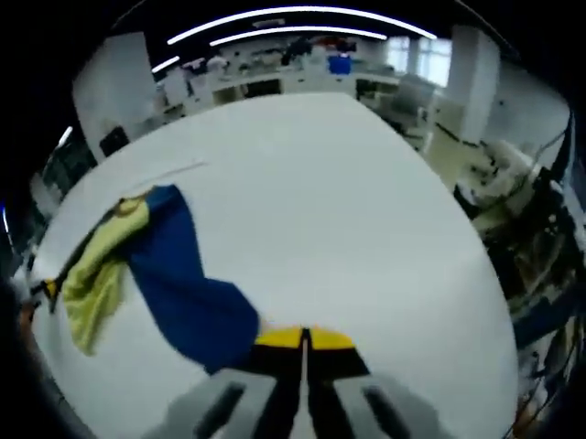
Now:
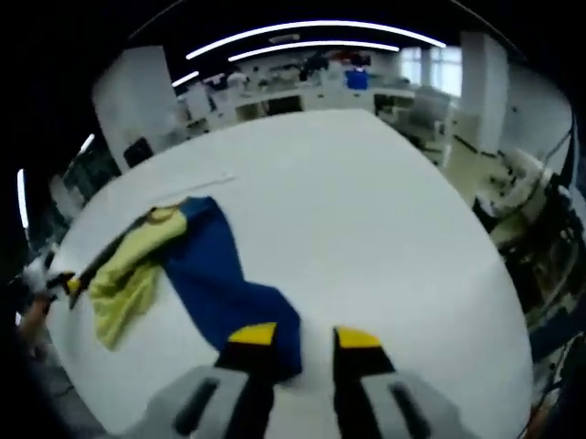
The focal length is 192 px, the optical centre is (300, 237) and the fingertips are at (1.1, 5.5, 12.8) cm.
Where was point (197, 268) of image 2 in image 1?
[158, 264]
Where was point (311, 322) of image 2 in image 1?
[273, 321]
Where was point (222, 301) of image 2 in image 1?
[181, 300]
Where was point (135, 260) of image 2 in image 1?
[101, 257]
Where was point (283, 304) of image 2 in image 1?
[240, 301]
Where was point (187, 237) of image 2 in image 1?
[150, 230]
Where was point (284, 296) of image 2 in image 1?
[241, 292]
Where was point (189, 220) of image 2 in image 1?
[151, 211]
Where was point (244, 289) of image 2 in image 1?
[204, 286]
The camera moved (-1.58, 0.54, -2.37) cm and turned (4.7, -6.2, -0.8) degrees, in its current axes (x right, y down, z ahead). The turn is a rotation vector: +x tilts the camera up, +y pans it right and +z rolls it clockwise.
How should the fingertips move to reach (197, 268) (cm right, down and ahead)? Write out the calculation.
Same point in image 1: (158, 264)
Lens distortion: too large to triangulate
Estimated depth ≈ 22.4 cm
Right of the camera ≈ -13.6 cm
Down from the camera ≈ 4.1 cm
Offset = (right, down, depth) - fingertips = (-13.6, 4.1, 22.4) - (1.1, 5.5, 12.8) = (-14.7, -1.4, 9.6) cm
If I closed now, would that point be between the fingertips? no
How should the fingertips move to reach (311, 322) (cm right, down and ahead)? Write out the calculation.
Same point in image 1: (273, 321)
Lens distortion: small
Without the rotation = (273, 321) rotated by (-4.7, 6.2, 0.8) degrees = (292, 339)
Parallax in x = 292 - 311 = -19 px
Pixels from centre = 292 - 300 = -8 px
Depth = (focal length × move right - pixels from centre × move ahead) / parallax = (192 × (-1.58) - (-8) × (-2.37)) / (-19) = (-303.36 - 18.96) / (-19) = -322.32 / (-19) = 17.0 cm
Right of the camera ≈ 1.0 cm
Down from the camera ≈ 8.1 cm
Offset = (right, down, depth) - fingertips = (1.0, 8.1, 17.0) - (1.1, 5.5, 12.8) = (-0.1, 2.6, 4.2) cm
If I closed now, would that point be between the fingertips? no
